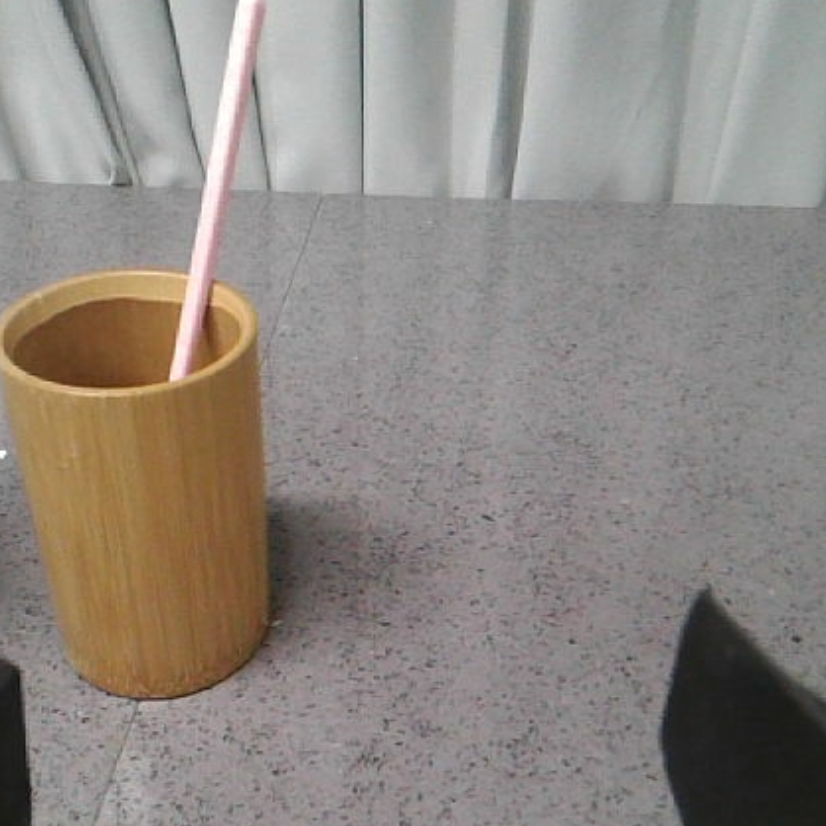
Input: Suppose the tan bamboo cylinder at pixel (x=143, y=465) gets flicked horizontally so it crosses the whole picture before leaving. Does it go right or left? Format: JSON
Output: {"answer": "right"}
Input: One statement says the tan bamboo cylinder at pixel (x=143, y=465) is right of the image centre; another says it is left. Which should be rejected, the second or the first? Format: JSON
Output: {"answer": "the first"}
